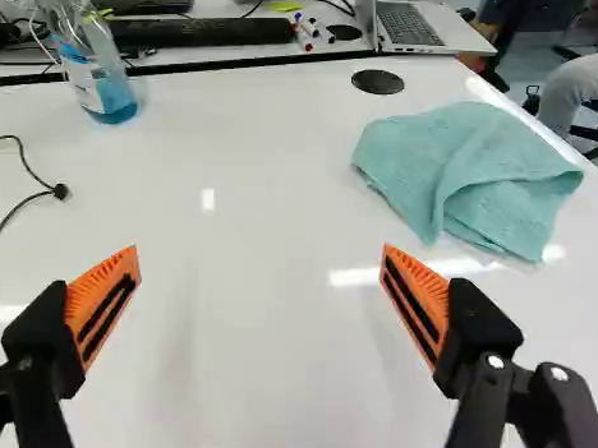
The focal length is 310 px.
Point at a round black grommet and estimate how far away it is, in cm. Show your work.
Location: (380, 82)
Edges: (352, 82), (403, 82)
Span in the image = 403 - 352 = 51 px
Physical span ~ 9.0 cm
Depth = focal length * physical span / span in the image = 310 * 9.0 / 51 = 54.7 cm
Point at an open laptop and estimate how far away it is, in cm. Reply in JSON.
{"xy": [409, 23], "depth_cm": 68.8}
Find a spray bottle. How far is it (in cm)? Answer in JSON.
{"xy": [97, 69], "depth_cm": 40.1}
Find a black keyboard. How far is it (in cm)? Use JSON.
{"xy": [203, 33], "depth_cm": 63.4}
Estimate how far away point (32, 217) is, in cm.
33.3
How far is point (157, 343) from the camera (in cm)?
23.8
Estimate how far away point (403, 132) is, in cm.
39.1
